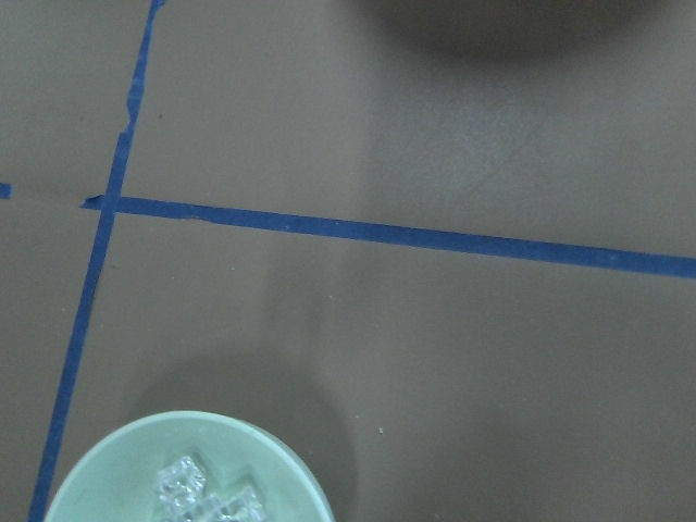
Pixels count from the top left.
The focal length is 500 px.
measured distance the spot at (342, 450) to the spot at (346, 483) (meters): 0.016
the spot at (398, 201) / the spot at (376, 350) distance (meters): 0.081
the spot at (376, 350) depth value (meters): 0.263
